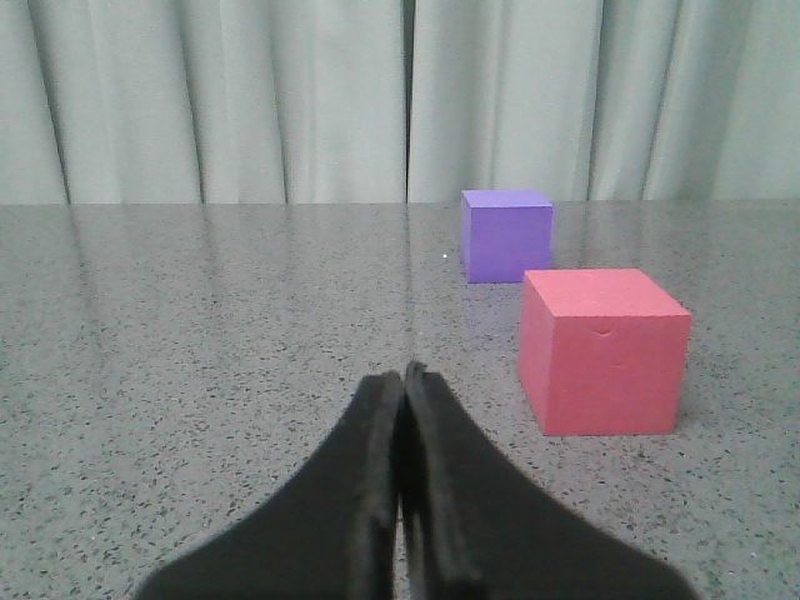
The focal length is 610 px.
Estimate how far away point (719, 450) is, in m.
0.272
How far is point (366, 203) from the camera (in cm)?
72.1
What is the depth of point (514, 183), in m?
0.720
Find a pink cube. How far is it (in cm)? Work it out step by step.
Location: (604, 334)
Edge pixels: (520, 351), (685, 351)
Apparent span = 685 - 520 = 165 px
Actual span ≈ 7.8 cm
Distance = focal length · actual span / apparent span = 610 · 7.8 / 165 = 28.8 cm
